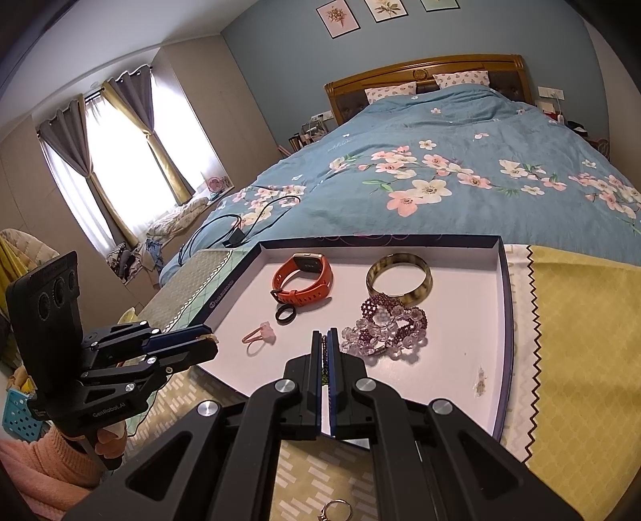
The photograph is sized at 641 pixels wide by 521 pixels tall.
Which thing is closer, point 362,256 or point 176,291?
point 362,256

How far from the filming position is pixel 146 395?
0.364 feet

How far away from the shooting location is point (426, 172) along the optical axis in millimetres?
518

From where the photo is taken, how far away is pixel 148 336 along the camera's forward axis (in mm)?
161

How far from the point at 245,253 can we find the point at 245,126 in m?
2.609

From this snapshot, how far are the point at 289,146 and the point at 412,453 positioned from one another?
3069 millimetres

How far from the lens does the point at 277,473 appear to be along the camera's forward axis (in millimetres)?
133

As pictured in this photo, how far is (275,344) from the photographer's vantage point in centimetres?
22.9

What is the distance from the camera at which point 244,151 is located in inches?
92.41

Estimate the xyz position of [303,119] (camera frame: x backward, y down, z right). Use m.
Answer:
(-2.269, -1.715, -0.197)

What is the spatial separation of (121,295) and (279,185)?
1651 millimetres

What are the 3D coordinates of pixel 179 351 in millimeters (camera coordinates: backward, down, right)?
(-147, 52, -100)

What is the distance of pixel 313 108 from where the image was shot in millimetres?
2125

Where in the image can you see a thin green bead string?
(323, 363)

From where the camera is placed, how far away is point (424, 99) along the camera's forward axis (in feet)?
4.233

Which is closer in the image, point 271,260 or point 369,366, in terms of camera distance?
point 369,366

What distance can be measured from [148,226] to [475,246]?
2.655 meters

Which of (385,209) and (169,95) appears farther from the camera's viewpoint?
(169,95)
